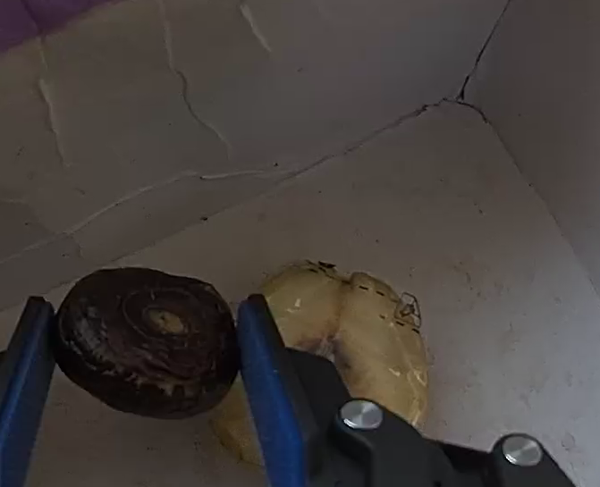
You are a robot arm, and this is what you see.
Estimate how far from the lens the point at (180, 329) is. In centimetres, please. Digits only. 11.4
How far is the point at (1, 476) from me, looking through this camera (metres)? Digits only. 0.067
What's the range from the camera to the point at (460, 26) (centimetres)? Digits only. 16.1
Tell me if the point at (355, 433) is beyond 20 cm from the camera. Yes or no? No
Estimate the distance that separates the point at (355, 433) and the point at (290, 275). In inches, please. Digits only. 3.0
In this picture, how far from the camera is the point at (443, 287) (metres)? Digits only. 0.185
